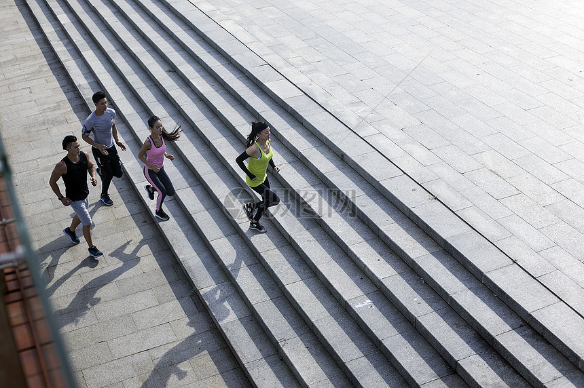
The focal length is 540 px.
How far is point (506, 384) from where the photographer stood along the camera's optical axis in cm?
538

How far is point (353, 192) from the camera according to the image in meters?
7.78

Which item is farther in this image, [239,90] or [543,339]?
[239,90]

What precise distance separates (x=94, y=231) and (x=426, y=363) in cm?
548

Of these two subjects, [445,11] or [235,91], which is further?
[445,11]

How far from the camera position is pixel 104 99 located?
7895mm

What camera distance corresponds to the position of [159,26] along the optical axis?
13688 mm

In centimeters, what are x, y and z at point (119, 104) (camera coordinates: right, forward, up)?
(-361, 1127, 186)

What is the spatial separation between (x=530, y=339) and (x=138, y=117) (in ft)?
26.9

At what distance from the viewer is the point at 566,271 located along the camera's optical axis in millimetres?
6133

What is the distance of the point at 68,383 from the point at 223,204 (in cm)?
687

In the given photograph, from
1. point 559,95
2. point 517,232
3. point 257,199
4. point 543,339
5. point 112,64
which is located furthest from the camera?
point 112,64

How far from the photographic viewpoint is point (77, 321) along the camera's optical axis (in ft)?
23.0

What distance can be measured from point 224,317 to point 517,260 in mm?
3622

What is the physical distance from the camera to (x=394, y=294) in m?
6.35

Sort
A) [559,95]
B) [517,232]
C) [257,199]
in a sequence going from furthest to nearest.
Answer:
[559,95], [257,199], [517,232]

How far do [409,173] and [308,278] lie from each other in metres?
2.20

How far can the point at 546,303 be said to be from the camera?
577 cm

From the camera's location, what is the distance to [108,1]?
15906 mm

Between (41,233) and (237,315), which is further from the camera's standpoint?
(41,233)

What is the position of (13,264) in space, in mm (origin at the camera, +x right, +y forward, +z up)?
(-1323, 2568, -338)

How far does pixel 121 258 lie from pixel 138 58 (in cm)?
609

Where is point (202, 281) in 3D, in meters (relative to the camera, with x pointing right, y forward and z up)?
(-1.22, 7.38, -1.20)
